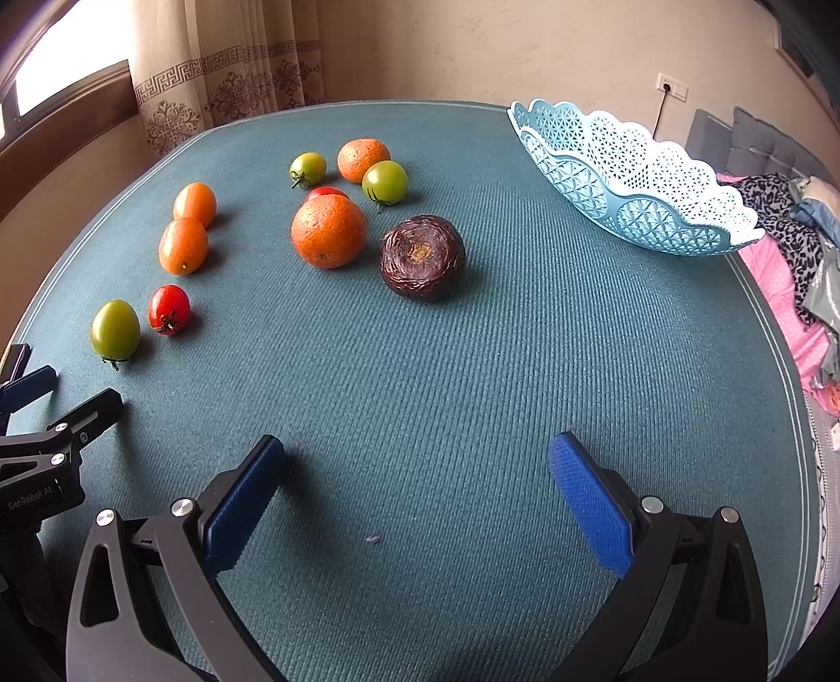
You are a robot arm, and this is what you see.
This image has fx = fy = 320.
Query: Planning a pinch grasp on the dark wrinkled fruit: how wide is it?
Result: 3.8 cm
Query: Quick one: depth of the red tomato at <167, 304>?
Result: 13.2 cm
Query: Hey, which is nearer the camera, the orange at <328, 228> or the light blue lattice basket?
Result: the orange
